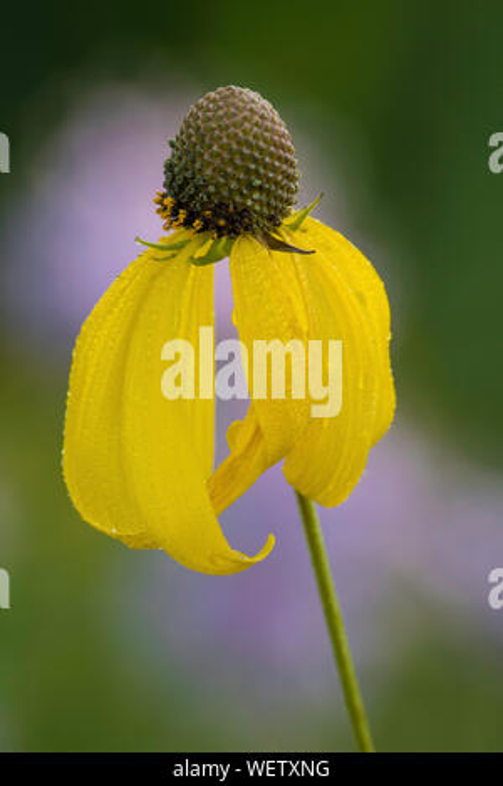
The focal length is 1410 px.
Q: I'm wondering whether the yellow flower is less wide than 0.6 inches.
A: no
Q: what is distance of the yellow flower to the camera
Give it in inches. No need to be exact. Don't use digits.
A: six inches
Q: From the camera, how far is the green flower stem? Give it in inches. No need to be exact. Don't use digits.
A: six inches
